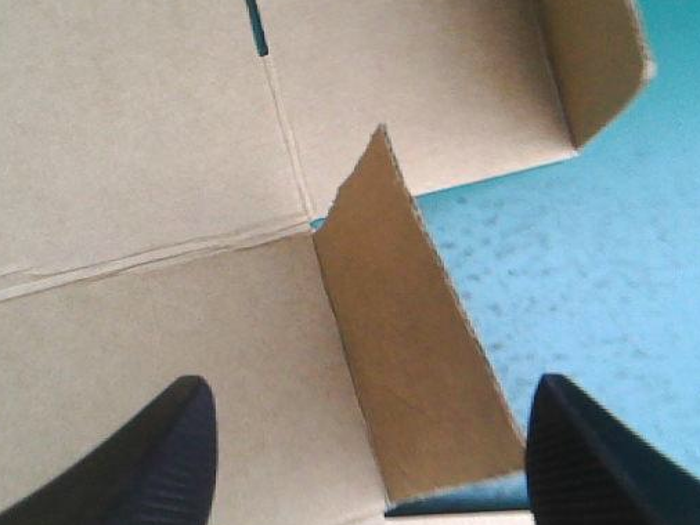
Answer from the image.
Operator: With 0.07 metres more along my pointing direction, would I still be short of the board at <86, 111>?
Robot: Yep.
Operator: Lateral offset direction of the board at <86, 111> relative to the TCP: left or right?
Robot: With the gripper as reference, the board at <86, 111> sits to the left.
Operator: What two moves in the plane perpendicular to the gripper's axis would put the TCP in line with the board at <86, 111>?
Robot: Aligning the claw with the board at <86, 111> in the gripper's own frame takes 0.090 metres to the left and 0.035 metres up.
